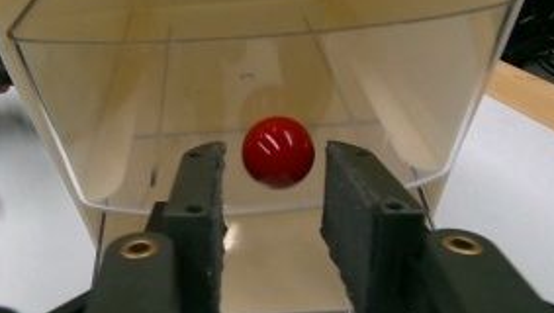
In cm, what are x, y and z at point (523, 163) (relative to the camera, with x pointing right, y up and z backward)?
(16.8, -0.5, -30.8)

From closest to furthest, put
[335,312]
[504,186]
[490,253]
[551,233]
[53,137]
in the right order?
[490,253] < [53,137] < [335,312] < [551,233] < [504,186]

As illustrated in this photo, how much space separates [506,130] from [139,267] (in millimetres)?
336

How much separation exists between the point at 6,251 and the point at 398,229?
0.252 m

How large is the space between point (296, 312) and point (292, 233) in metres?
0.050

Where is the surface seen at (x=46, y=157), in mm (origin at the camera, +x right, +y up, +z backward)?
(-174, -1, -306)

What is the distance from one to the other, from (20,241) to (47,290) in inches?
1.75

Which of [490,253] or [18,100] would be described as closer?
[490,253]

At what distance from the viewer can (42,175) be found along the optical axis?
291mm

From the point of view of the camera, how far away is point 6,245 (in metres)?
0.245

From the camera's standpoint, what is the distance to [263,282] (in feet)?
0.710

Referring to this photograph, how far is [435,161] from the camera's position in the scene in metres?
0.148

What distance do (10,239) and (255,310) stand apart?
6.35 inches

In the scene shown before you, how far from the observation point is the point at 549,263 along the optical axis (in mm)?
247

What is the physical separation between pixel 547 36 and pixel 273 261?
194.2cm

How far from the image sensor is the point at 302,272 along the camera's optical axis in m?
0.222

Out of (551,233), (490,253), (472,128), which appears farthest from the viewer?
(472,128)

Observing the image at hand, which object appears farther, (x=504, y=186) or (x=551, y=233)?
(x=504, y=186)

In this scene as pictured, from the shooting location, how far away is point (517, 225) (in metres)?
0.267

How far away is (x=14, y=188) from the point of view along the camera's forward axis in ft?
0.921

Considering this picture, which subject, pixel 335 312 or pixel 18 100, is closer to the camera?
pixel 335 312

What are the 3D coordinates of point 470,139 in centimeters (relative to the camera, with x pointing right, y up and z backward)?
(14.1, 1.2, -32.7)

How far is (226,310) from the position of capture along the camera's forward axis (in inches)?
7.91
